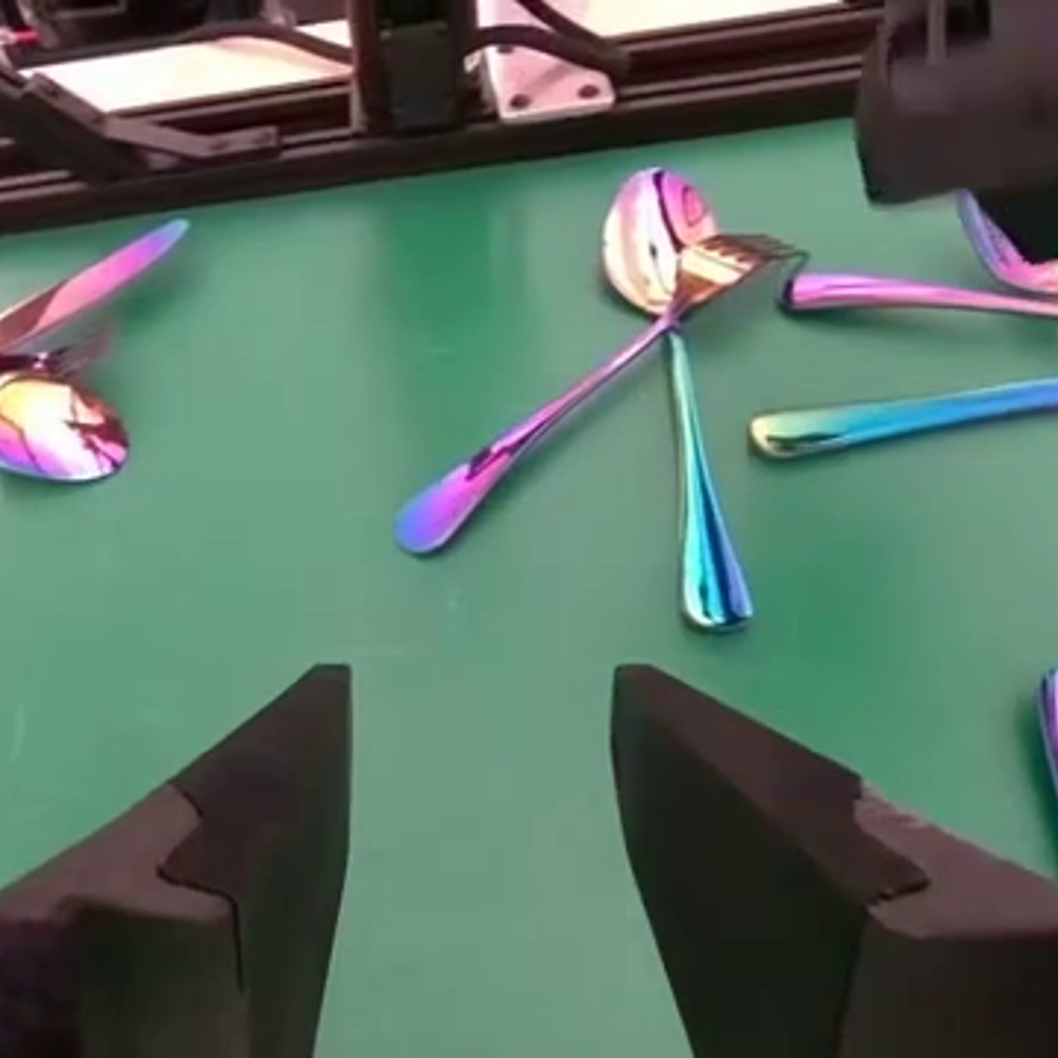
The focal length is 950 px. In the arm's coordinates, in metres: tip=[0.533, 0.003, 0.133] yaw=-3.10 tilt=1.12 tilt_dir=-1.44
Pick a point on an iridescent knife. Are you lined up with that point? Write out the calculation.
Iridescent knife: pixel (33, 324)
Going straight down, the gripper lands at: (544, 1020)
Offset right in the image ≈ -0.172 m
Offset up in the image ≈ 0.254 m
Image right, in the arm's axes = (cos(yaw), sin(yaw)) = (cos(-3.10), sin(-3.10)) = (-0.999, -0.042)
Image up, in the arm's axes = (-sin(yaw), cos(yaw)) = (0.042, -0.999)
Move = offset right × image right + offset up × image up = -0.172 × (-0.999, -0.042) + 0.254 × (0.042, -0.999) = (0.182, -0.247) m
Goal = tip + move = (0.533, 0.003) + (0.182, -0.247) = (0.715, -0.244) m
Distance to move = √(0.182² + (-0.247)²) = 0.307 m
Lined up (within 0.02 m)? 0.307 ≥ 0.02, so no
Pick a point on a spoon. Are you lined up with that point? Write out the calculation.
Spoon: pixel (662, 221)
Going straight down, the gripper lands at: (544, 1020)
Offset right in the image ≈ 0.072 m
Offset up in the image ≈ 0.257 m
Image right, in the arm's axes = (cos(yaw), sin(yaw)) = (cos(-3.10), sin(-3.10)) = (-0.999, -0.042)
Image up, in the arm's axes = (-sin(yaw), cos(yaw)) = (0.042, -0.999)
Move = offset right × image right + offset up × image up = 0.072 × (-0.999, -0.042) + 0.257 × (0.042, -0.999) = (-0.061, -0.260) m
Goal = tip + move = (0.533, 0.003) + (-0.061, -0.260) = (0.472, -0.257) m
Distance to move = √((-0.061)² + (-0.260)²) = 0.267 m
Lined up (within 0.02 m)? 0.267 ≥ 0.02, so no
